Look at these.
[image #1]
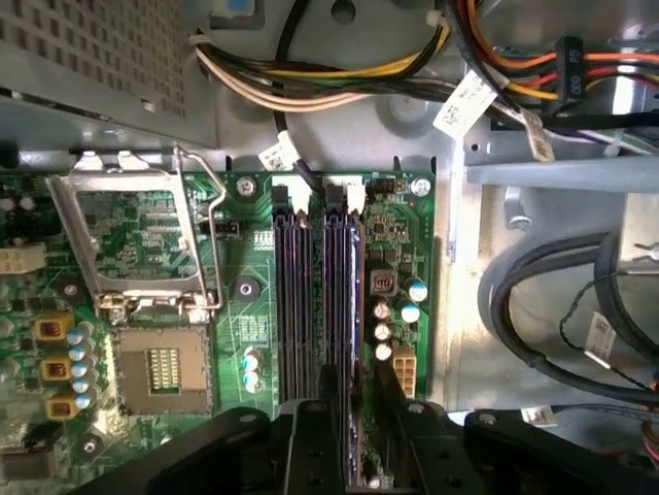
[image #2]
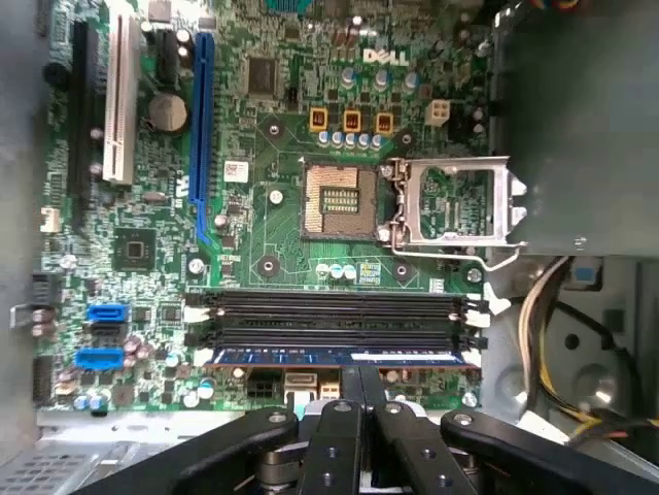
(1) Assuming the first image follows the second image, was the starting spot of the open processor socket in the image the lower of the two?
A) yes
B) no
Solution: B
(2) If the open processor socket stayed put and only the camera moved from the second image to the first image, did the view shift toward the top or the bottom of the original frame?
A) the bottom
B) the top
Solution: B
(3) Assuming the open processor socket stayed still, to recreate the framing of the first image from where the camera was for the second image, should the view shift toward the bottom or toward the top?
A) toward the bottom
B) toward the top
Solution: B
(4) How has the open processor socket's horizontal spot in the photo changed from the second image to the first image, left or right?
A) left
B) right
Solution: A
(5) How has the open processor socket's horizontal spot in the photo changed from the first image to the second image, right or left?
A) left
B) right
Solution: B
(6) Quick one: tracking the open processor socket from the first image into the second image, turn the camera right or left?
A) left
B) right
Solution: B
